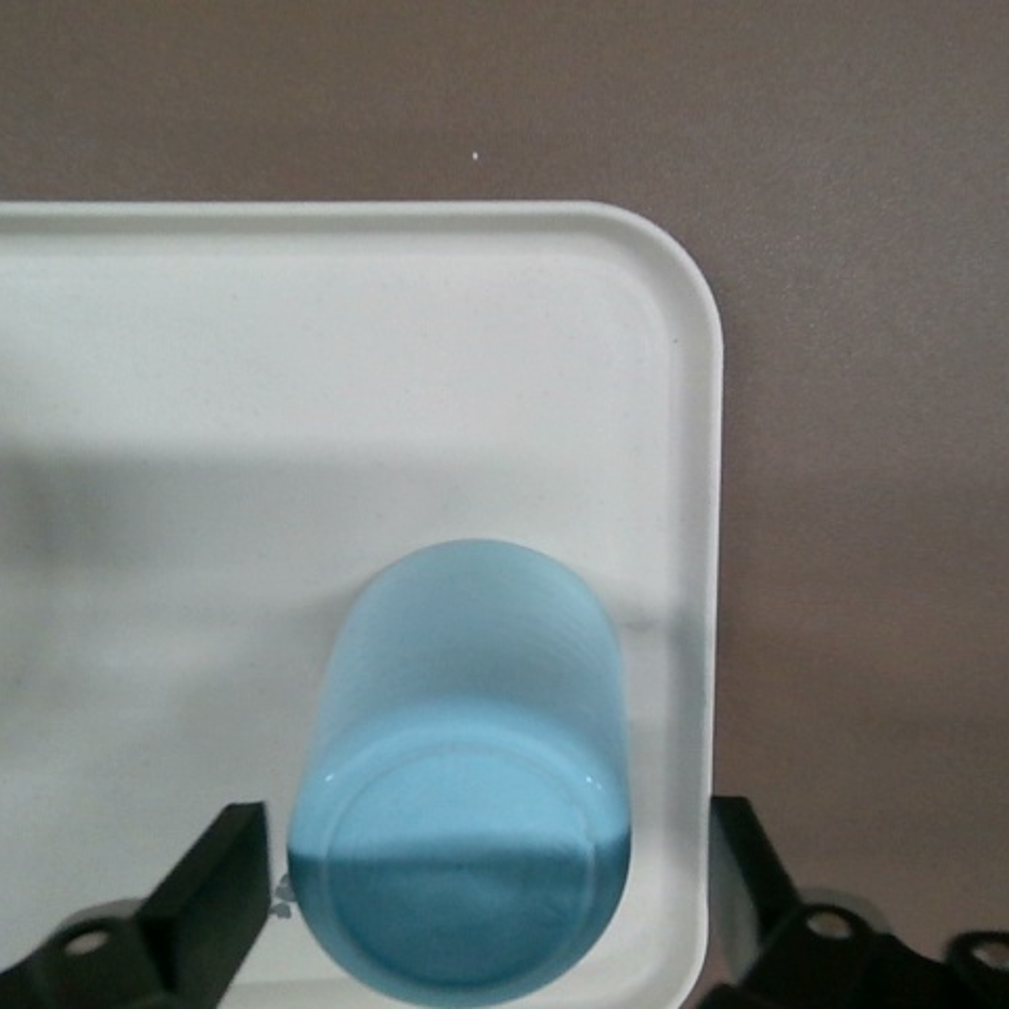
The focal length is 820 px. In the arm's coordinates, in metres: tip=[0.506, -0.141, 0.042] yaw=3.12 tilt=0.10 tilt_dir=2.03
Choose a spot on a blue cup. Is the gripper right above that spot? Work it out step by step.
Blue cup: pixel (463, 820)
Where the gripper would land: (491, 821)
Error right in the picture: about -0.002 m
Error up in the picture: about 0.023 m
Picture right, in the arm's axes = (cos(yaw), sin(yaw)) = (cos(3.12), sin(3.12)) = (-1.000, 0.022)
Picture up, in the arm's axes = (-sin(yaw), cos(yaw)) = (-0.022, -1.000)
Move = error right * picture right + error up * picture up = -0.002 * (-1.000, 0.022) + 0.023 * (-0.022, -1.000) = (0.001, -0.023) m
Target = tip + move = (0.506, -0.141) + (0.001, -0.023) = (0.507, -0.164) m
Distance to move = sqrt(0.001^2 + (-0.023)^2) = 0.023 m
Lined up (within 0.02 m)? 0.023 >= 0.02, so no
